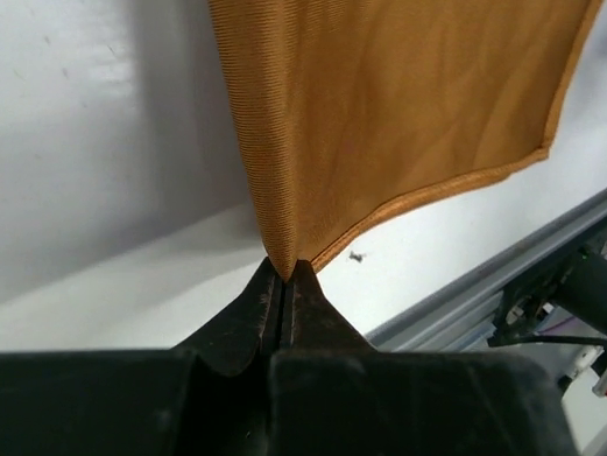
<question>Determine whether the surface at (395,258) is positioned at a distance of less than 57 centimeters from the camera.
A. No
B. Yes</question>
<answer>B.</answer>
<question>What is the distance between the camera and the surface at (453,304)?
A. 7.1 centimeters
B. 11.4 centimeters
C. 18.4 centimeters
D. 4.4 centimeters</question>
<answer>B.</answer>
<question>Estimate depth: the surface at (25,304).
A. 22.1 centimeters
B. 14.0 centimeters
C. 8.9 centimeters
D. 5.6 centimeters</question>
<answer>B.</answer>
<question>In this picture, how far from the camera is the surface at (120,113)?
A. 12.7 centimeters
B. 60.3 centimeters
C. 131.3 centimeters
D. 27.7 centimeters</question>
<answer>A.</answer>
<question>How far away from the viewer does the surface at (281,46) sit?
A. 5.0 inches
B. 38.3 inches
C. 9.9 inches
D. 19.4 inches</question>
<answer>A.</answer>
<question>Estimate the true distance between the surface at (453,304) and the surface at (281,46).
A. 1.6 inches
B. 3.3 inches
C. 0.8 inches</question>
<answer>B.</answer>
